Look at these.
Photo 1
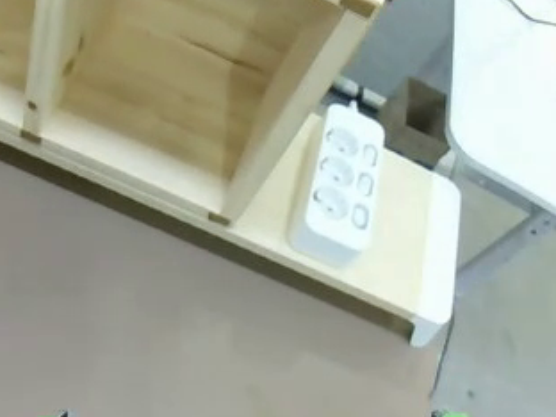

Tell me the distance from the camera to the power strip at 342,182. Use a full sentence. The distance from the camera to the power strip at 342,182 is 0.635 m.
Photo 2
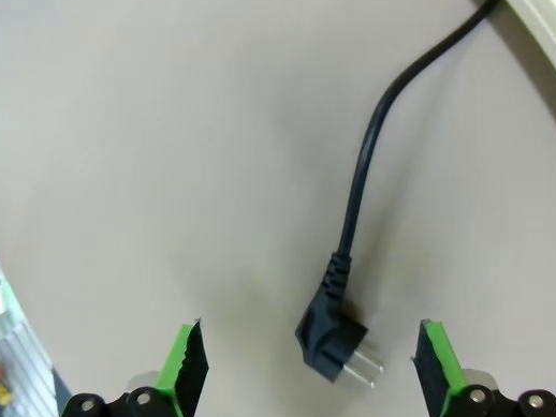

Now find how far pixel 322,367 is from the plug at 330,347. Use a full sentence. The plug at 330,347 and pixel 322,367 are 0.012 m apart.
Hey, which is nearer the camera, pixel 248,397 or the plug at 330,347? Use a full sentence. Weighing pixel 248,397 against the plug at 330,347 for camera distance, the nearer is the plug at 330,347.
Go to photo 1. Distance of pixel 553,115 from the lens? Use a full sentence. The depth at pixel 553,115 is 1.083 m.
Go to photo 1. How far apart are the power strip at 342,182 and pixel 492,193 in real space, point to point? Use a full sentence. The direct distance between the power strip at 342,182 and pixel 492,193 works out to 1.821 m.
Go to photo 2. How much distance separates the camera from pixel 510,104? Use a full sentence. Pixel 510,104 appears at a camera distance of 0.195 m.
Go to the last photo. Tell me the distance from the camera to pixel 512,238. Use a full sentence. The distance from the camera to pixel 512,238 comes out to 0.199 m.
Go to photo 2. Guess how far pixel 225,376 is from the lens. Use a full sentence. The range from the camera to pixel 225,376 is 0.235 m.
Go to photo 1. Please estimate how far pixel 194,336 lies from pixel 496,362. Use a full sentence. Pixel 194,336 and pixel 496,362 sit about 1.586 m from each other.
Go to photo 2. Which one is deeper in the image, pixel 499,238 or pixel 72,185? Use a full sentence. Of pixel 72,185 and pixel 499,238, the one farther from the camera is pixel 72,185.
